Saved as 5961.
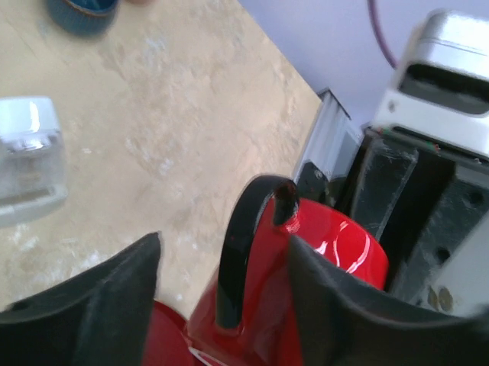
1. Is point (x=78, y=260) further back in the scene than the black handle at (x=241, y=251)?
yes
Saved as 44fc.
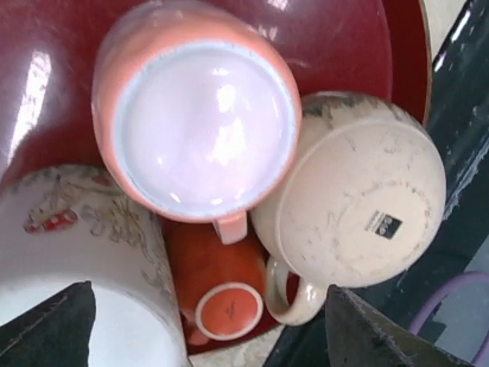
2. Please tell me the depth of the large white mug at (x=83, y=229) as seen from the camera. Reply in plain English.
Along the camera's viewing axis, the large white mug at (x=83, y=229) is 8.4 inches out.
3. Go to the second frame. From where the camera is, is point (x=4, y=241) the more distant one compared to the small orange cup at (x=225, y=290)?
no
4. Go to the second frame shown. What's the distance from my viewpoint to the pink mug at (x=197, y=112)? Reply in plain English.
The depth of the pink mug at (x=197, y=112) is 7.5 inches.
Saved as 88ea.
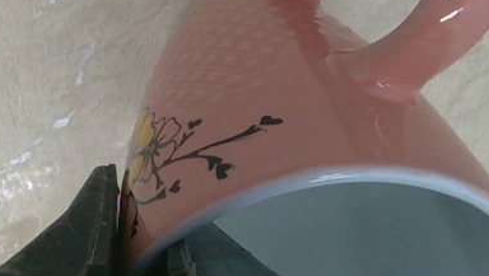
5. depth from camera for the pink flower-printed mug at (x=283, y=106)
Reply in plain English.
The distance from the camera to the pink flower-printed mug at (x=283, y=106) comes out to 4.0 inches.
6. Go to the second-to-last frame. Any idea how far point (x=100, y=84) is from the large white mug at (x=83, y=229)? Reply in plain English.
The direct distance between point (x=100, y=84) and the large white mug at (x=83, y=229) works out to 2.4 inches.
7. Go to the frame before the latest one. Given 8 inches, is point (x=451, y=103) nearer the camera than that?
no
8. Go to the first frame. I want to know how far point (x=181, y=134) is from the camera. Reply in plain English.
Point (x=181, y=134) is at a depth of 19.9 inches.
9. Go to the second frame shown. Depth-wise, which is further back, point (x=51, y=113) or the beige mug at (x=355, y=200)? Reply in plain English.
When point (x=51, y=113) and the beige mug at (x=355, y=200) are compared by camera distance, the farther is point (x=51, y=113).
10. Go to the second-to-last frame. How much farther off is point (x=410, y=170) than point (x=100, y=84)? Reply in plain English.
Depth-wise, point (x=410, y=170) exceeds point (x=100, y=84) by 1.5 inches.
